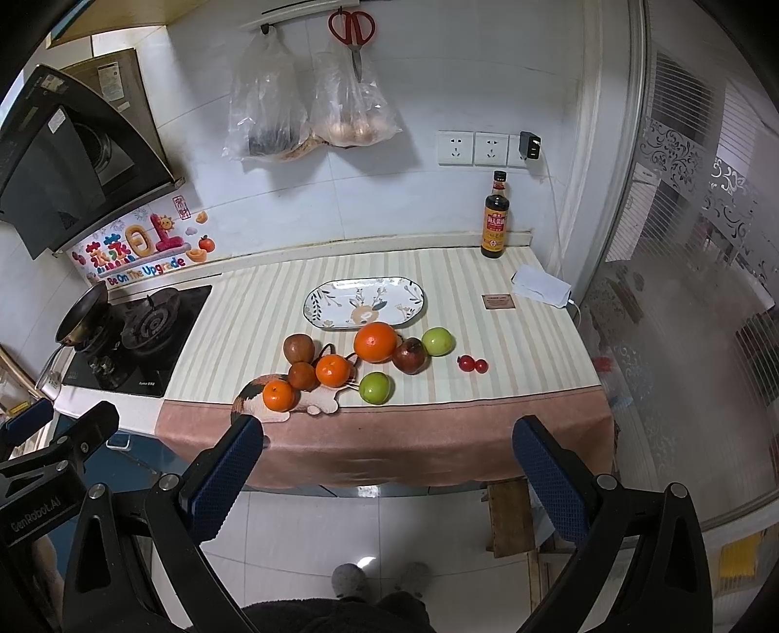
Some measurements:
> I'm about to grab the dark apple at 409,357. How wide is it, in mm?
About 63 mm.
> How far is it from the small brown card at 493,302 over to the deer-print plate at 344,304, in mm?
About 349 mm.
